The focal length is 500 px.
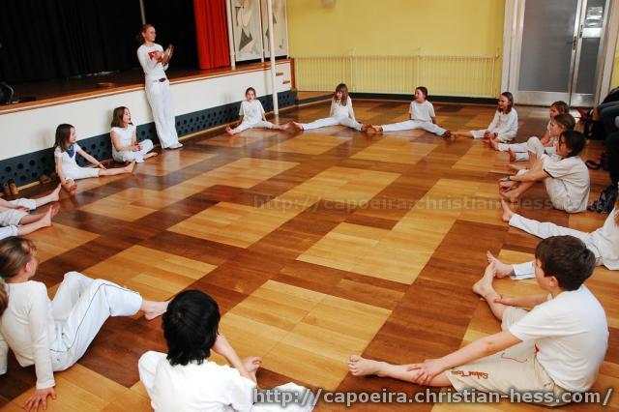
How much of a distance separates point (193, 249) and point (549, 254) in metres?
2.28

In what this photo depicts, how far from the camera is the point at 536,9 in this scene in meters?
7.52

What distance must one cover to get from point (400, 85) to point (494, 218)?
561cm

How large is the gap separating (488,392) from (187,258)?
6.56 ft

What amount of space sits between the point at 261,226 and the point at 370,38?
6.17 meters

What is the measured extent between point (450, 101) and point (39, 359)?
768 centimetres

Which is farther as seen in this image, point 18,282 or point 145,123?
point 145,123

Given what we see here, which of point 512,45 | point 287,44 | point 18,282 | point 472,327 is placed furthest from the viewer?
point 287,44

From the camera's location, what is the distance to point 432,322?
2406 millimetres

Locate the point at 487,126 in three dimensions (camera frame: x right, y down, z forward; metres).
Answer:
(2.35, -1.05, 6.55)

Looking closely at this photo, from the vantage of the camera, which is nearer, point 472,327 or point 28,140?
point 472,327

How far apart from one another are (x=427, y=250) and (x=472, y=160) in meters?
2.26

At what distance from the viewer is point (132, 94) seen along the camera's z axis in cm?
590

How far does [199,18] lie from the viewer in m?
7.11

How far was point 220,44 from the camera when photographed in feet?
24.6

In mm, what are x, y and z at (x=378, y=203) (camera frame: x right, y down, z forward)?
(554, -19, 3982)

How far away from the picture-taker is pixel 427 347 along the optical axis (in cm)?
222

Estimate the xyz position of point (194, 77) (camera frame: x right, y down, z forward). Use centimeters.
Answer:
(-154, -172, 668)

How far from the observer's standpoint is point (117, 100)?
573 centimetres

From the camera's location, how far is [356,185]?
4457 millimetres

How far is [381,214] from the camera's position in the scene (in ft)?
12.4

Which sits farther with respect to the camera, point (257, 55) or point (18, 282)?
point (257, 55)

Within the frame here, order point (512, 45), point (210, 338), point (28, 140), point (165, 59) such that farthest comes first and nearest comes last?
point (512, 45), point (165, 59), point (28, 140), point (210, 338)
